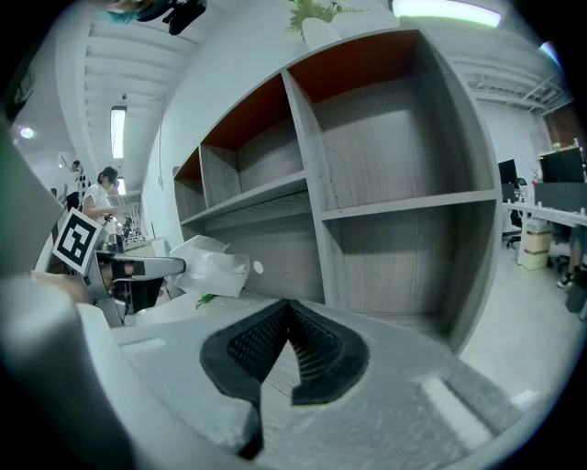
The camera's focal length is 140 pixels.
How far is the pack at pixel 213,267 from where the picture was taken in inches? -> about 7.5 inches
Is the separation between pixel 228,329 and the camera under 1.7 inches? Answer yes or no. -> no
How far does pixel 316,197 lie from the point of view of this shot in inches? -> about 7.5 inches
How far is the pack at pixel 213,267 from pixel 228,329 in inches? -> about 6.1 inches
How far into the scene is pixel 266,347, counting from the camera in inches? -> about 3.0 inches
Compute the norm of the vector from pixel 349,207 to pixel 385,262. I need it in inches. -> about 7.6 inches
